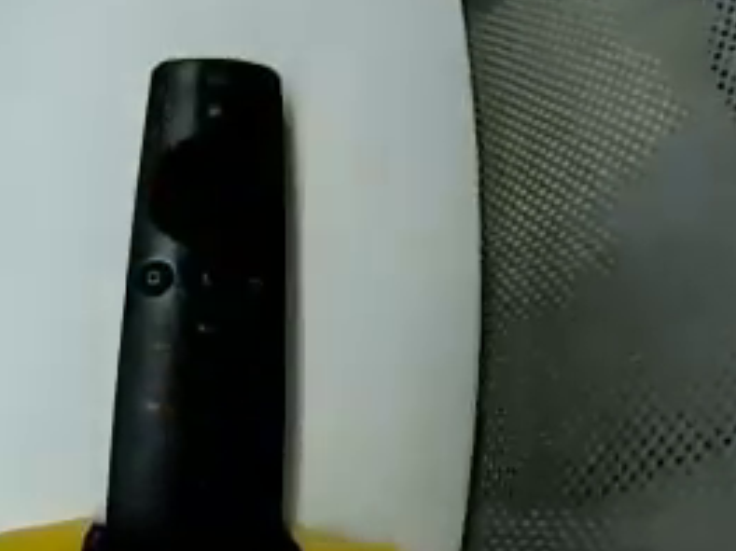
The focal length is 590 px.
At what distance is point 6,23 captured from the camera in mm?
159

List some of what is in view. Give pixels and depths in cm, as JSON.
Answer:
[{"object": "black remote control", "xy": [197, 353], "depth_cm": 12.1}]

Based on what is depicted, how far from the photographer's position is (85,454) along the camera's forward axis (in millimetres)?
126

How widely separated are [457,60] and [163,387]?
0.147 metres

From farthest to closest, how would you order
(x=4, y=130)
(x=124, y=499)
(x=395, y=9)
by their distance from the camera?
(x=395, y=9) → (x=4, y=130) → (x=124, y=499)

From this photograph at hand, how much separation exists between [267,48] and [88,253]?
0.088 metres

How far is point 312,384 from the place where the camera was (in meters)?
0.147

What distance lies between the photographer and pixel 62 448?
12.4 centimetres

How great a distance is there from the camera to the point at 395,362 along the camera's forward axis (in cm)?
15.4

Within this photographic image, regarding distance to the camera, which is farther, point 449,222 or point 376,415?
point 449,222

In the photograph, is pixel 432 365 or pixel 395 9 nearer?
pixel 432 365

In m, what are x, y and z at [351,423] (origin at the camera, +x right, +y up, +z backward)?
(-0.003, -0.037, -0.146)

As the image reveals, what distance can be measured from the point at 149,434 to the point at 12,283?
0.198 feet

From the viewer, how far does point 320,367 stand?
0.149 meters

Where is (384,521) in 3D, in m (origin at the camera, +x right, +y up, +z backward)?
(0.007, -0.061, -0.140)

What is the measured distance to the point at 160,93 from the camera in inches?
5.46

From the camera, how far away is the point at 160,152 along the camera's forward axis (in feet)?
0.436

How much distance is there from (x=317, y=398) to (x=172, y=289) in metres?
0.047
